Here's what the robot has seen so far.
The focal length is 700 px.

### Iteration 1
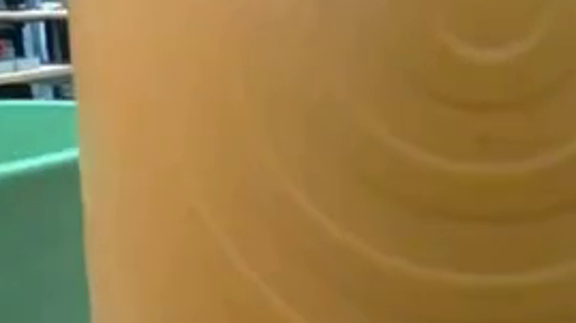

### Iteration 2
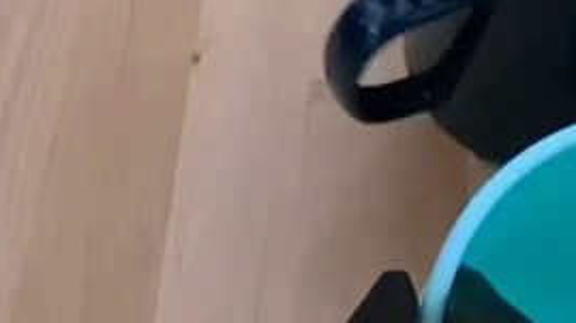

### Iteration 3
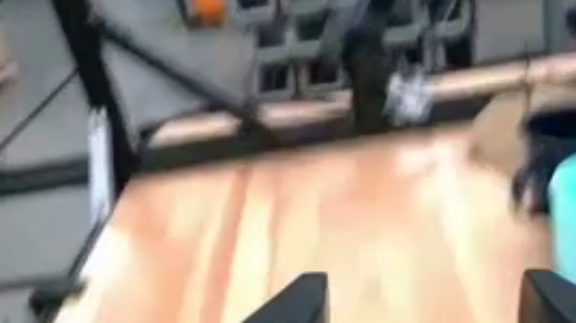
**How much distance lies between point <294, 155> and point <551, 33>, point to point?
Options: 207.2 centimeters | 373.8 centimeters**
207.2 centimeters

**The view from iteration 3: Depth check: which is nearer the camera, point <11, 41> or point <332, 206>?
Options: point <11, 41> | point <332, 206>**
point <332, 206>

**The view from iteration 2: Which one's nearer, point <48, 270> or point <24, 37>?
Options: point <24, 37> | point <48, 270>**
point <48, 270>

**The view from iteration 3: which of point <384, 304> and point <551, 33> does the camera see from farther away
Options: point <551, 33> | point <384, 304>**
point <551, 33>

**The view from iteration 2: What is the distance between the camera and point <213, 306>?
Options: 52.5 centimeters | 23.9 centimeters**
23.9 centimeters

